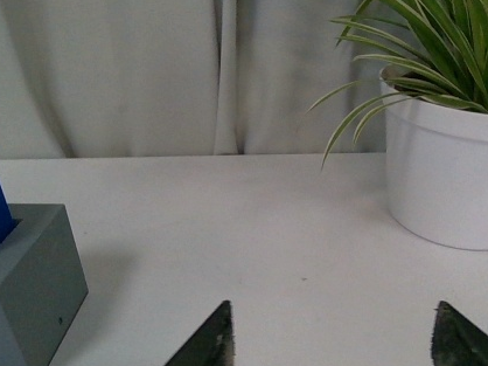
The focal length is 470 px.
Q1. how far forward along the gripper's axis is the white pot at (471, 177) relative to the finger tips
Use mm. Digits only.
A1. 253

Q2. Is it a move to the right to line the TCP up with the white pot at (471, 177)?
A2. yes

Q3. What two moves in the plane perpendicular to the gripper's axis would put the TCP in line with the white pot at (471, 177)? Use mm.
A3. 136 to the right, then 93 down

